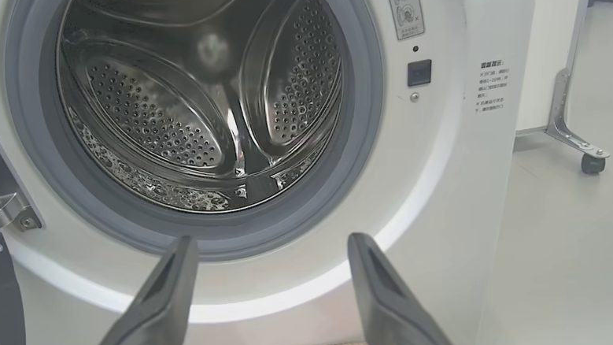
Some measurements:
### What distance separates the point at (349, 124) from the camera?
363 millimetres

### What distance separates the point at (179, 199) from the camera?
431 millimetres

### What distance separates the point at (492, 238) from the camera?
443 millimetres

